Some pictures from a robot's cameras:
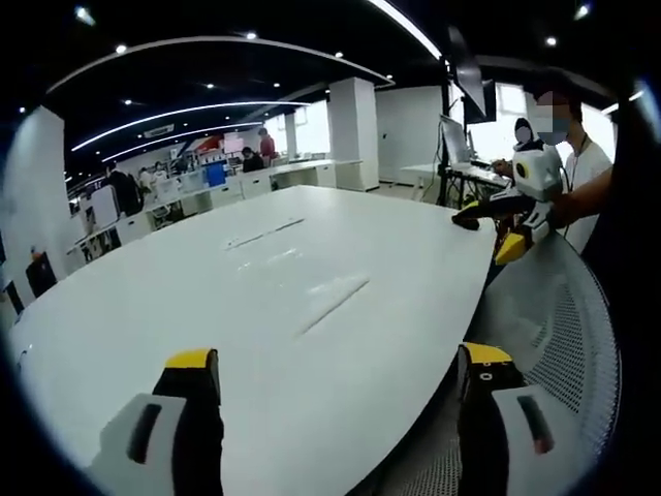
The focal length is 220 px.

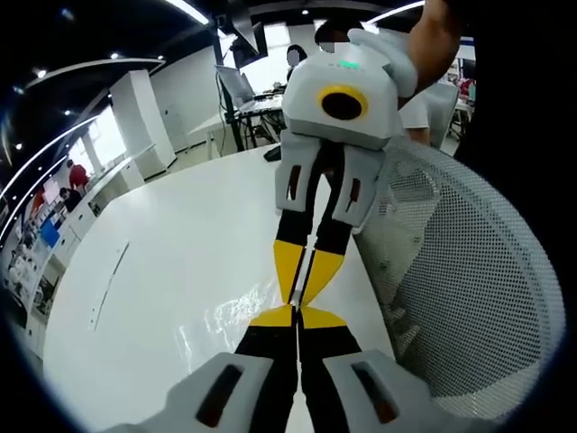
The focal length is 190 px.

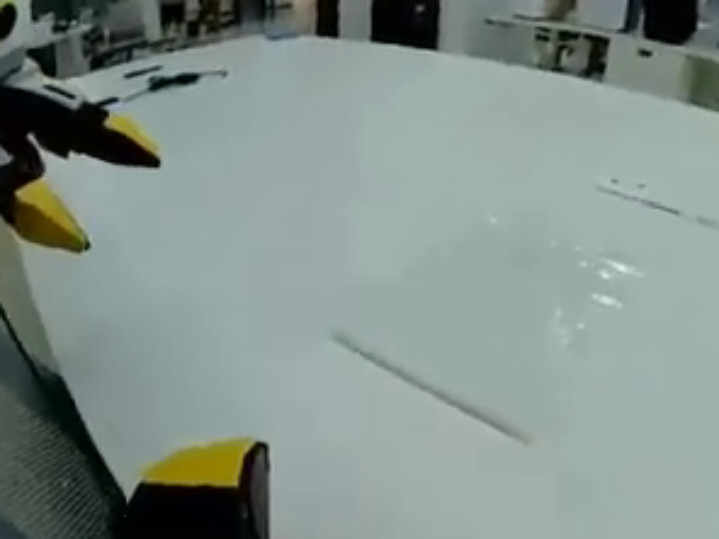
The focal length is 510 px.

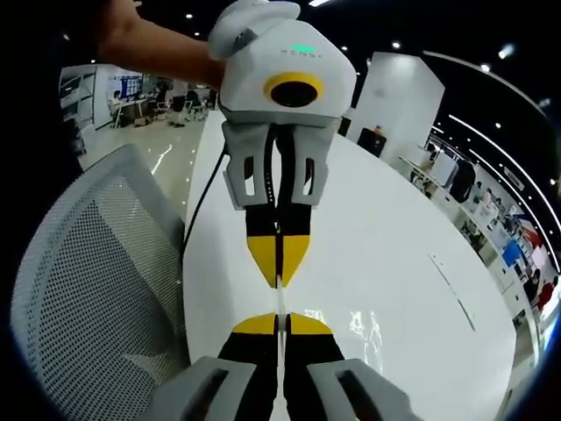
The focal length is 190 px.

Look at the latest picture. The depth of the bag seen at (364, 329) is two hundred twenty millimetres.
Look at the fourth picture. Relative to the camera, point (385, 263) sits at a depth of three hundred forty millimetres.
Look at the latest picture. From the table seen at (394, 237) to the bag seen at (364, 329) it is two hundred ninety-eight millimetres.
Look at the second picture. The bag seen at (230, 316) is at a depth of two hundred thirty-three millimetres.
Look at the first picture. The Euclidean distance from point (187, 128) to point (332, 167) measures five thousand twenty-two millimetres.
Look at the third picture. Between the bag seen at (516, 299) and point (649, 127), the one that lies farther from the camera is point (649, 127).
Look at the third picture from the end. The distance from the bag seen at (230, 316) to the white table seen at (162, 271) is one hundred ninety-nine millimetres.
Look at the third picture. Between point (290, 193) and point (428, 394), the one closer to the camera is point (428, 394).
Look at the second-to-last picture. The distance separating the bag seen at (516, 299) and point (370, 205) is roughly two hundred thirteen millimetres.
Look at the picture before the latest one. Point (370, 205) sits five hundred fifty-four millimetres from the camera.
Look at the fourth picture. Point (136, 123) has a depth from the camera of three thousand two hundred forty-six millimetres.
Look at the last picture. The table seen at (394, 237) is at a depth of four hundred twenty-six millimetres.
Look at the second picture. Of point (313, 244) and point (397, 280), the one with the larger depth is point (313, 244).
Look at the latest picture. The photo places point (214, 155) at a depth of five hundred twenty-five millimetres.
